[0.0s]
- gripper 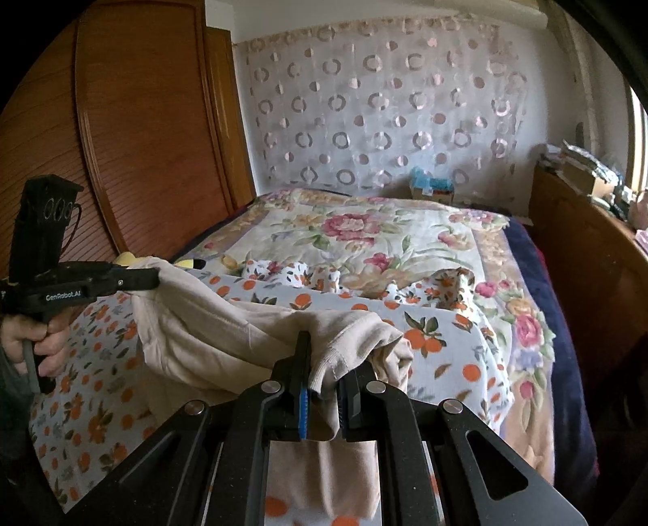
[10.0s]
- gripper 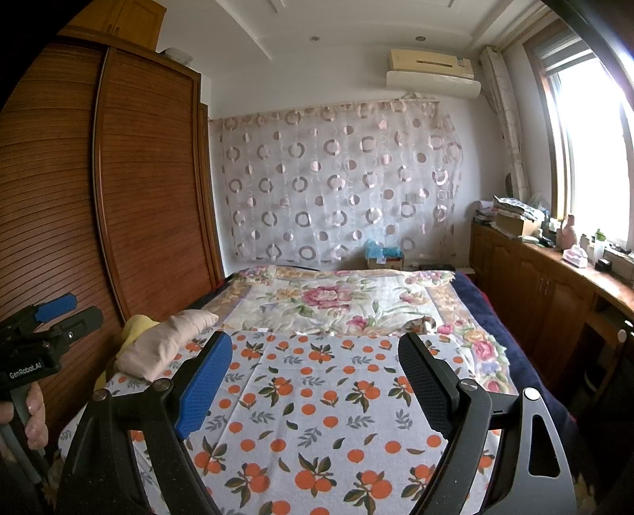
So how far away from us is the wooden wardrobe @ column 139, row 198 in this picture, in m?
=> Somewhere near 0.81 metres.
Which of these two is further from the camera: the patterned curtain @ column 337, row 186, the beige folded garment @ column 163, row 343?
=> The patterned curtain, by depth.
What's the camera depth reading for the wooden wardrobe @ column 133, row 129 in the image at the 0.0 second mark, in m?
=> 0.62 metres.
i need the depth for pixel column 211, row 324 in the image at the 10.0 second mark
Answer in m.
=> Depth: 0.53 metres.
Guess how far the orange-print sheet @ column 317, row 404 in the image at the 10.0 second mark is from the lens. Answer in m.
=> Somewhere near 0.32 metres.
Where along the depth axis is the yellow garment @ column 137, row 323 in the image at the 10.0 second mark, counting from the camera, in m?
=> Depth: 0.59 metres.
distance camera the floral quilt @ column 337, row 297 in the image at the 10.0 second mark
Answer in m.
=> Estimated at 1.22 metres.
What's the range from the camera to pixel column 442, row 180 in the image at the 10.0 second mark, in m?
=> It's 1.78 metres away.
